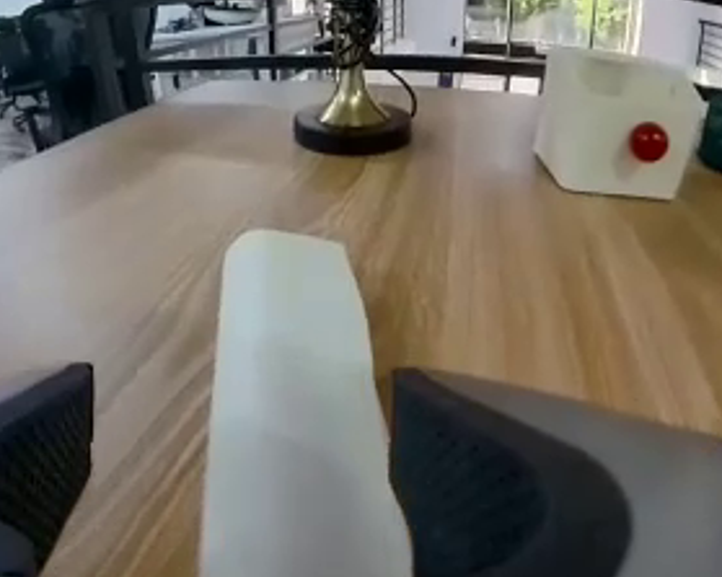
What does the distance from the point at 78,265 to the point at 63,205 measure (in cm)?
10.7

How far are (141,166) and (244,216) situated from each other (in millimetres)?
161

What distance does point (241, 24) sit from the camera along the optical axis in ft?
7.120

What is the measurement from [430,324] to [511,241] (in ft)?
0.335

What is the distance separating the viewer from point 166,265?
226mm

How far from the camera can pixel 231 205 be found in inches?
11.44

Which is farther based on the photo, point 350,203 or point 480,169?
point 480,169

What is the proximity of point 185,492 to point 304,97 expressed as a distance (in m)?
0.574

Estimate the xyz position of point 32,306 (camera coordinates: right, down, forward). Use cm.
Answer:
(-18.8, 2.2, 18.0)

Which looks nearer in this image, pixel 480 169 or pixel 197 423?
pixel 197 423

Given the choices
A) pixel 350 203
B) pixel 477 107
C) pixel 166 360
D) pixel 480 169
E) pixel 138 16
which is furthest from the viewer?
pixel 138 16

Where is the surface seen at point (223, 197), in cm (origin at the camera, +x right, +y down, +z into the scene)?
(-11.0, -7.2, 30.0)

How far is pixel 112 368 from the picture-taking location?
0.533 ft

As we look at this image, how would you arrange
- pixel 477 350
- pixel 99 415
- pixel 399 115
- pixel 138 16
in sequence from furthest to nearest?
pixel 138 16, pixel 399 115, pixel 477 350, pixel 99 415

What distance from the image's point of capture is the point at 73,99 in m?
1.084

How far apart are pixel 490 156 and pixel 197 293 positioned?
31.5cm

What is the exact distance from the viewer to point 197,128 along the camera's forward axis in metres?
0.441

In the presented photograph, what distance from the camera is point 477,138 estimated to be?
429 millimetres

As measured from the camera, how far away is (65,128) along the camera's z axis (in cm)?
113.1

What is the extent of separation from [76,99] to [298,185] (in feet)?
4.618

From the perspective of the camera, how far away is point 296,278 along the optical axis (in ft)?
0.601

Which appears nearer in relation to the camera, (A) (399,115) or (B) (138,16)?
(A) (399,115)

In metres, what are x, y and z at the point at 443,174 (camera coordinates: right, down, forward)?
(0.077, -0.098, 0.351)
